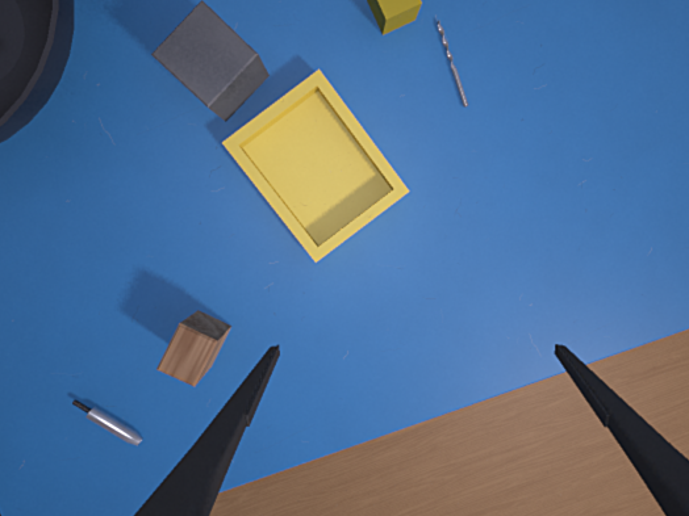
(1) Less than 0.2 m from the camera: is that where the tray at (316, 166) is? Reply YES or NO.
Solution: NO.
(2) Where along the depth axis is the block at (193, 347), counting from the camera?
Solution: 0.288 m.
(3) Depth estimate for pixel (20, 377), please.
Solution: 0.330 m.
